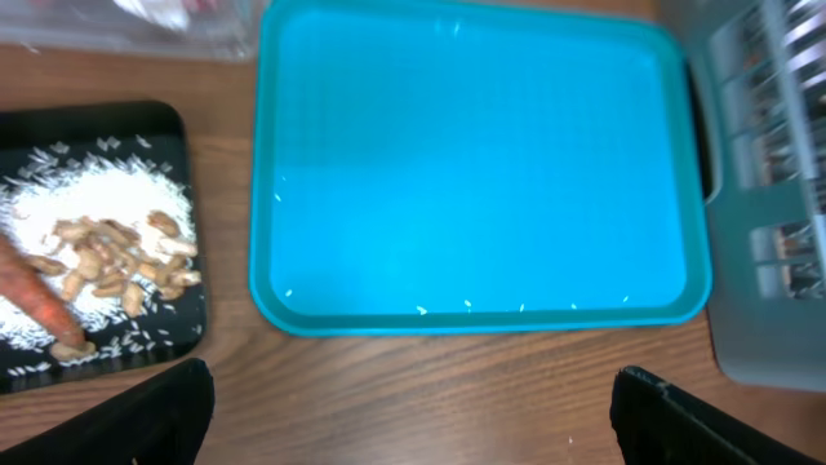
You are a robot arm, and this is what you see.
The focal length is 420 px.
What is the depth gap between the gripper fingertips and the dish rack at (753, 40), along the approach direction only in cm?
33.1 centimetres
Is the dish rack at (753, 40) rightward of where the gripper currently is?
yes
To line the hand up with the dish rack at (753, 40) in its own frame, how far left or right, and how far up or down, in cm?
29.6 centimetres right and 6.4 centimetres up
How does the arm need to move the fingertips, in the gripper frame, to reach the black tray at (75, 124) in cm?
24.8 centimetres left, 1.0 centimetres up and 23.6 centimetres forward
